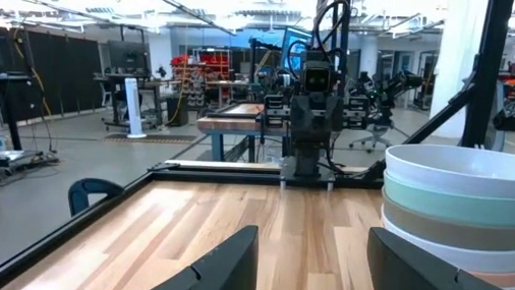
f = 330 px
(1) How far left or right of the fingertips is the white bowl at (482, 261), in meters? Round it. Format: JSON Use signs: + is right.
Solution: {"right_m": 0.15}
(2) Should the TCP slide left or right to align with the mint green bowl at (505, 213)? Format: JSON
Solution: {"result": "right"}
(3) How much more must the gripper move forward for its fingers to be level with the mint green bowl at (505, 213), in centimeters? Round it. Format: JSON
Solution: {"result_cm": 13}
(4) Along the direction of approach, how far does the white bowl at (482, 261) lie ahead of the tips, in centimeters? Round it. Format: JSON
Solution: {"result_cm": 13}
